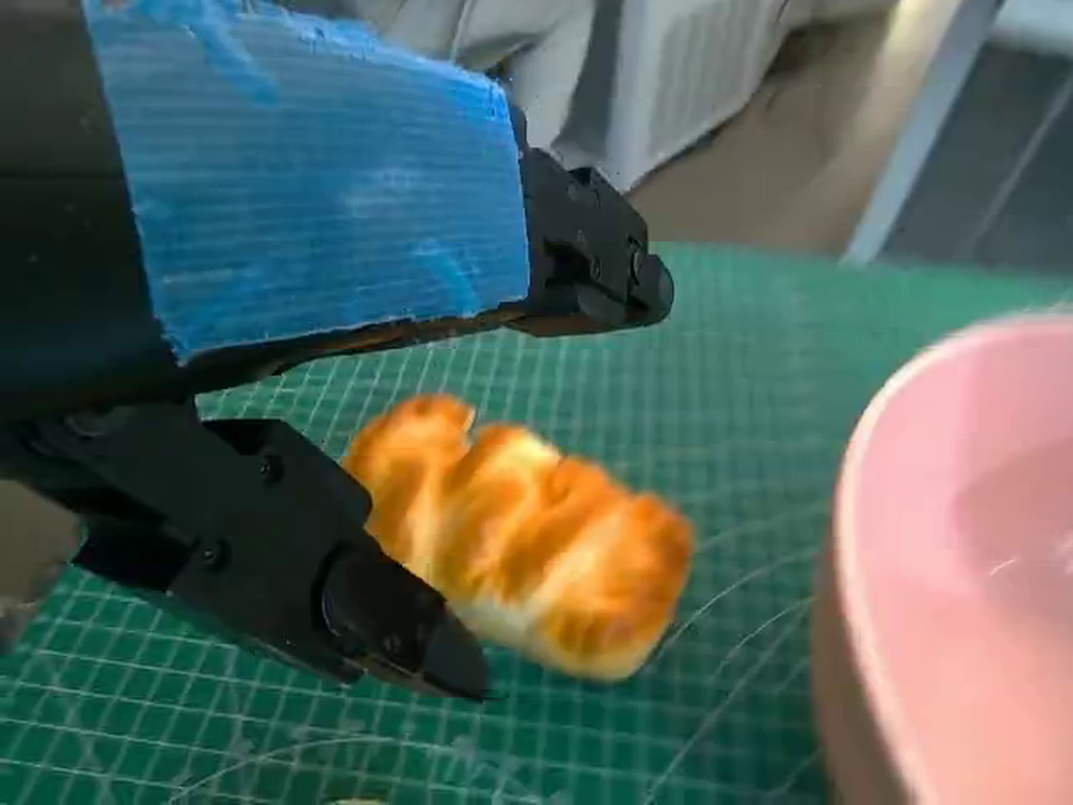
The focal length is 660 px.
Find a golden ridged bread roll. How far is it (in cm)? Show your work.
Position in the image: (528, 537)
Endpoints: (348, 455), (673, 618)
Size in pixels = sqrt((673 - 348)^2 + (618 - 455)^2) = 364 px
True size: about 11.1 cm
Depth = focal length * true size / size in pixels = 660 * 11.1 / 364 = 20.1 cm
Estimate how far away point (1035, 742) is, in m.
0.183
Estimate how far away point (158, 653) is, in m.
0.202
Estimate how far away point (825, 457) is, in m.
0.262
